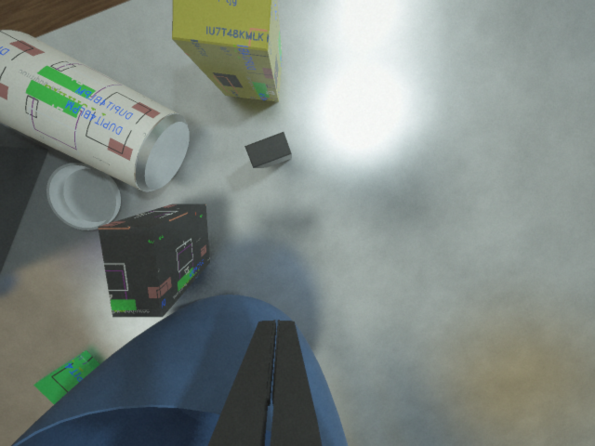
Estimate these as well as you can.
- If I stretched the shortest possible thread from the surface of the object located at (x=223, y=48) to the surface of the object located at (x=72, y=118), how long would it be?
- 3cm
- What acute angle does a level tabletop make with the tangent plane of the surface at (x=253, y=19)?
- 0 deg
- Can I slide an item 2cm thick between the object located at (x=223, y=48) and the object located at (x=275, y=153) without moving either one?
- yes
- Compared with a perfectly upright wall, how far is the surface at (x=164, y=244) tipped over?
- 0 deg
